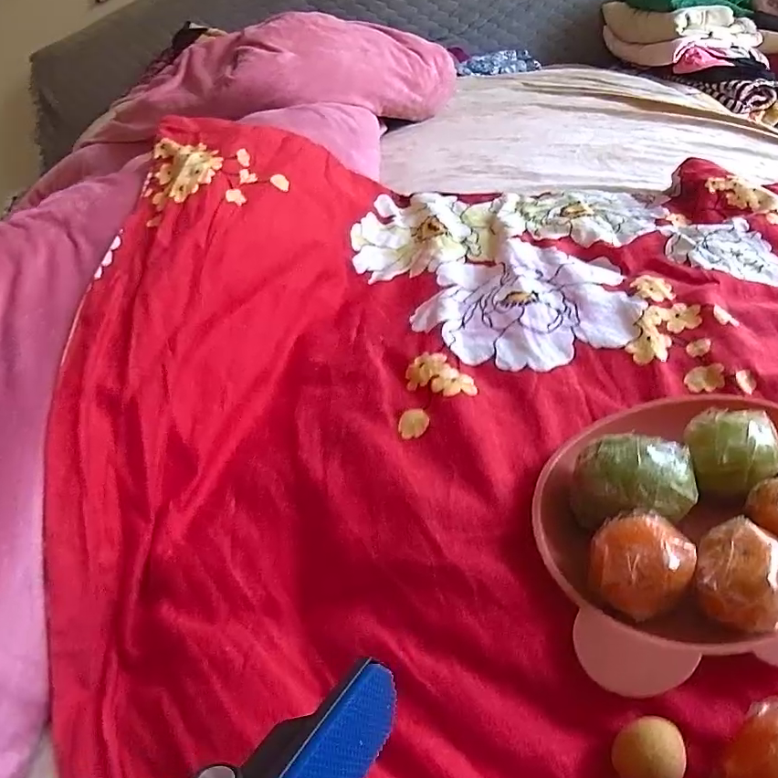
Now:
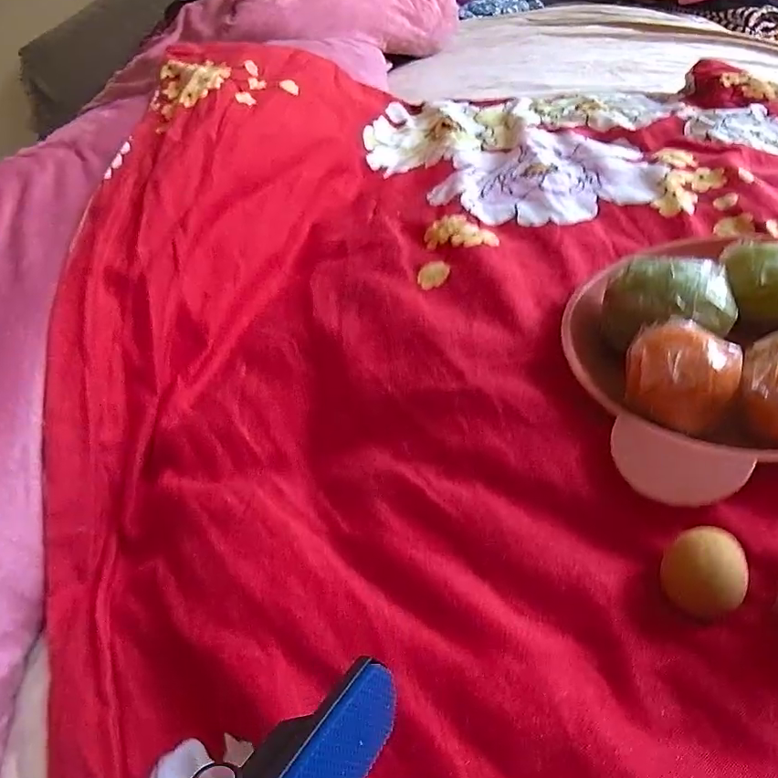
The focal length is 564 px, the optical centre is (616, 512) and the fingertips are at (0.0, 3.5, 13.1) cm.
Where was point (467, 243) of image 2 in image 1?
[447, 391]
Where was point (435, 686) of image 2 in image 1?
out of view
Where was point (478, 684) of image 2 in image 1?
out of view
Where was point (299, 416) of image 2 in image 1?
[289, 567]
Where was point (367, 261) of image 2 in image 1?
[350, 396]
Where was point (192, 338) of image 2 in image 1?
[183, 463]
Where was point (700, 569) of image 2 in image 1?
[646, 756]
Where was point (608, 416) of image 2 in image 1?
[572, 606]
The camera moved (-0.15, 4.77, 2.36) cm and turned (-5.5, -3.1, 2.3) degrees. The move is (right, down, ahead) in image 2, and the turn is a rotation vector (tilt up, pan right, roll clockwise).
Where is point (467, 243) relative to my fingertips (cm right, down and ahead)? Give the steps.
Same point in image 1: (447, 391)
Lens distortion: too large to triangulate
Estimated depth ~ 24.8 cm
Right of the camera ~ -7.3 cm
Down from the camera ~ -13.2 cm
From the fingertips = (right, down, depth) - fingertips = (-7.3, -13.2, 24.8) - (0.0, 3.5, 13.1) = (-7.3, -16.7, 11.7) cm
Between the fingers? no
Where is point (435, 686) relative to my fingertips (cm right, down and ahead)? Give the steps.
Same point in image 1: out of view, so can't triangulate
Estimated depth ~ 14.0 cm
Right of the camera ~ -4.8 cm
Down from the camera ~ 4.6 cm
From the fingertips = (right, down, depth) - fingertips = (-4.8, 4.6, 14.0) - (0.0, 3.5, 13.1) = (-4.8, 1.1, 0.9) cm
Between the fingers? maybe
